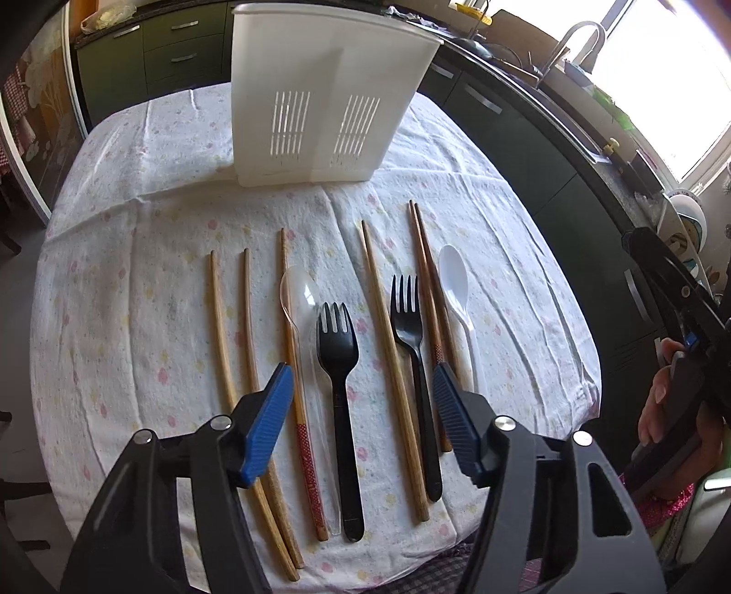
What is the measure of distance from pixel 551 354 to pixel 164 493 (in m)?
0.320

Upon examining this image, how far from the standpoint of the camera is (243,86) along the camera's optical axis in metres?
0.131

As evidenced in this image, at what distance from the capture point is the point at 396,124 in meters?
0.201

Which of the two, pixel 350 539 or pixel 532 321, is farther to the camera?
pixel 532 321

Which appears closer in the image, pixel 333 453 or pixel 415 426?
pixel 333 453

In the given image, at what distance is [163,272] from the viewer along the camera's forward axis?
0.171 meters

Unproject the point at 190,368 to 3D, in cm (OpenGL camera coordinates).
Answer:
(-11.2, -4.4, -15.3)

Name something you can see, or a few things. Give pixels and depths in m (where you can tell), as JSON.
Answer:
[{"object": "white utensil holder", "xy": [320, 96], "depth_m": 0.159}, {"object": "light chopstick", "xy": [388, 357], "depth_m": 0.195}, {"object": "flower-print cloth", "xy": [150, 256], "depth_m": 0.172}, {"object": "clear spoon", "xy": [297, 297]}, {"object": "red-handled chopstick", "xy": [301, 413], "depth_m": 0.160}, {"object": "black fork", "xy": [338, 366], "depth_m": 0.177}]

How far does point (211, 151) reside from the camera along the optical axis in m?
0.230

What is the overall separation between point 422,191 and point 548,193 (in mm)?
462

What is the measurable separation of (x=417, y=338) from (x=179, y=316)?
17.2cm

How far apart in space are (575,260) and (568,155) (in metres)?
0.248

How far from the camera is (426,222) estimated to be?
0.869 feet

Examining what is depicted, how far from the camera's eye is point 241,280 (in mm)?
188

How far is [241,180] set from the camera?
0.699 feet

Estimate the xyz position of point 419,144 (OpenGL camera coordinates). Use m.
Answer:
(0.075, 0.207, -0.330)

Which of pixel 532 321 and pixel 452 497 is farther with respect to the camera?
pixel 532 321

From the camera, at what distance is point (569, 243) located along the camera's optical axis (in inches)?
20.60
